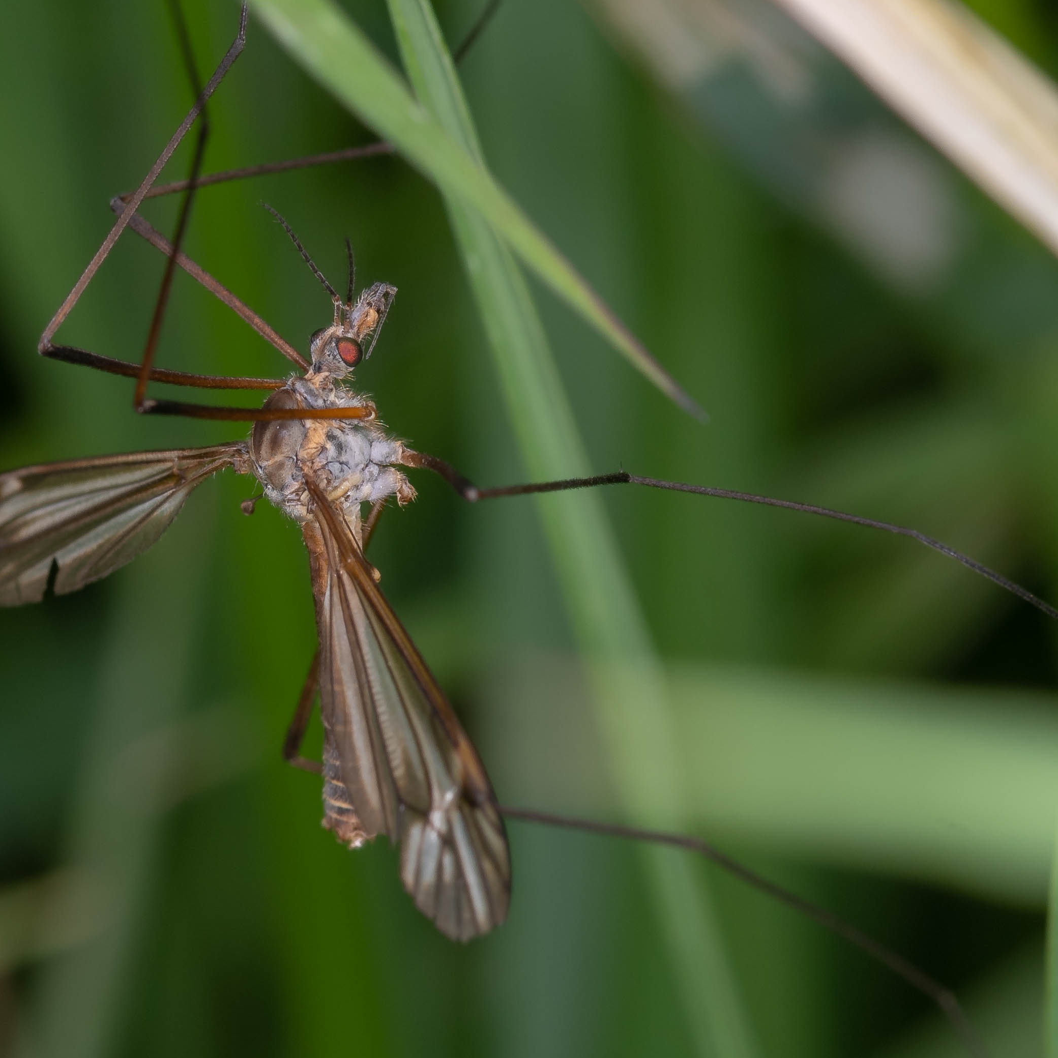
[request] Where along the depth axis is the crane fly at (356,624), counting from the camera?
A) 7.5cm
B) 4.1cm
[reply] A) 7.5cm
